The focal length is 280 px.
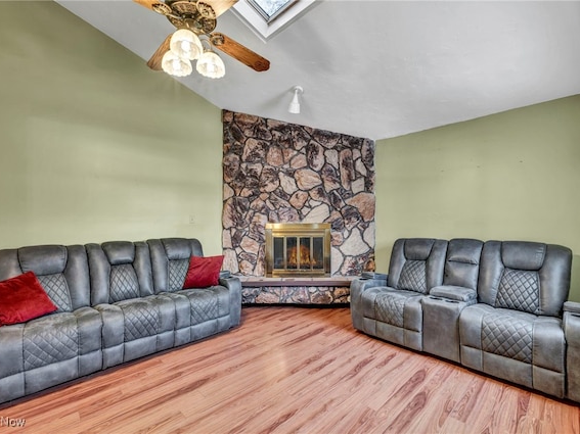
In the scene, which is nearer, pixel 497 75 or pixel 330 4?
pixel 330 4

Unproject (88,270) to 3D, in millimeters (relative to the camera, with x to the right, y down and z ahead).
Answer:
(-2033, 537, 2838)

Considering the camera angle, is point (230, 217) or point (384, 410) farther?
point (230, 217)

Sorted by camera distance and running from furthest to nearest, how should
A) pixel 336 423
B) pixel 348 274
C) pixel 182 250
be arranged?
pixel 348 274 → pixel 182 250 → pixel 336 423

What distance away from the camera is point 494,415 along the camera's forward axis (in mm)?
1821

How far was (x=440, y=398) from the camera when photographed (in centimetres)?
200

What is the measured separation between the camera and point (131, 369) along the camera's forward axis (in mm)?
2450

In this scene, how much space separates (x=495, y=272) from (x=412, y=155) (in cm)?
187

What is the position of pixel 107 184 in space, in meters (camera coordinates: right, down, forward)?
(-2.09, -0.38, 3.22)

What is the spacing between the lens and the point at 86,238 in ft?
10.0

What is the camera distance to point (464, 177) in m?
3.38

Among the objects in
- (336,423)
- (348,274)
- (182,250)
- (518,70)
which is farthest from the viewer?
(348,274)

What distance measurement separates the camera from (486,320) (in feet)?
7.54

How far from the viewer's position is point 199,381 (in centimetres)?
223

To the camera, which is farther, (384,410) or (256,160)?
(256,160)

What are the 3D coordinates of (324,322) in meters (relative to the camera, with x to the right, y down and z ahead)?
(0.44, 1.33, 3.49)

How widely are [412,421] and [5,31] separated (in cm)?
466

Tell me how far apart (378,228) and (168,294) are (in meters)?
3.03

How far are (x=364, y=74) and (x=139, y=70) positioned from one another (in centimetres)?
277

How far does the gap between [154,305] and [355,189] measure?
10.1 feet

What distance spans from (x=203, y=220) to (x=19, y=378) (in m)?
2.45

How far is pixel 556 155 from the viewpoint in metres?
2.74

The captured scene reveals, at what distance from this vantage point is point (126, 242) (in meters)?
3.18
